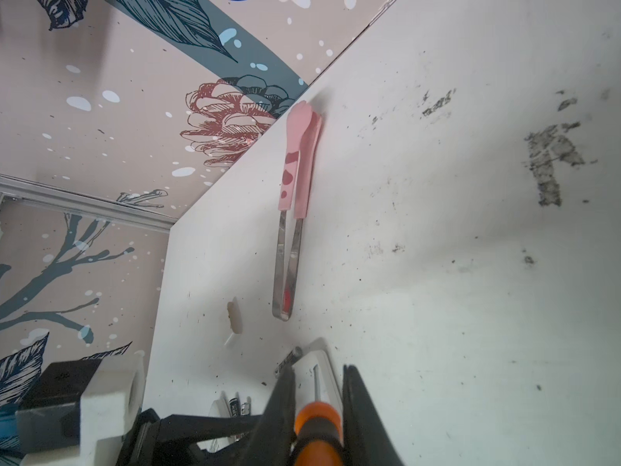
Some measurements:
In this photo, of the surface at (403,387) and the surface at (19,39), the more distant one is the surface at (19,39).
From the viewpoint of this photo, the surface at (177,160) is 58.1cm away.
The depth offset of the surface at (476,55) relative to the surface at (545,402) is 6.1cm.
From the viewpoint of this photo, the surface at (77,35) is 35.2cm away.
The direct distance between the surface at (19,39) and the surface at (403,387) works out to 59.1cm.
